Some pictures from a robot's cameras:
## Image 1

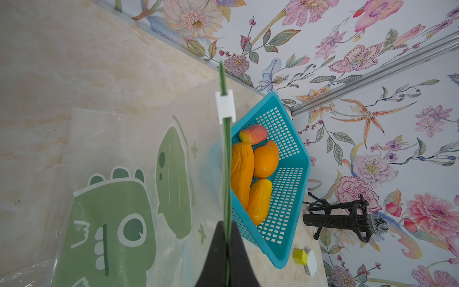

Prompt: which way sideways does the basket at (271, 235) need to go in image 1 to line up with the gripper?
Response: Left.

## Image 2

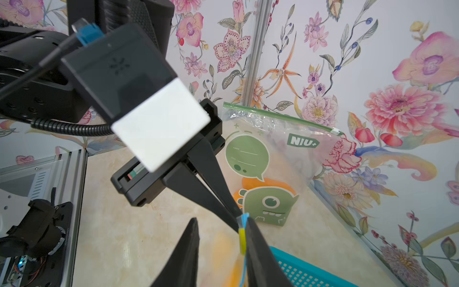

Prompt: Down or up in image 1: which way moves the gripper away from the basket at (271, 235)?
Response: Up.

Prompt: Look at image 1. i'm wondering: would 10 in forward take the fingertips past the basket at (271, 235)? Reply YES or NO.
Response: YES.

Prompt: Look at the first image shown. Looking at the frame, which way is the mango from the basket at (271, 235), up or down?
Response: Up.

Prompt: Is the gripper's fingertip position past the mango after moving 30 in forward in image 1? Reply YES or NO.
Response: YES.

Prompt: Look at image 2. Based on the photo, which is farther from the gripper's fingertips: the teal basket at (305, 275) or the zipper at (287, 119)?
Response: The teal basket.

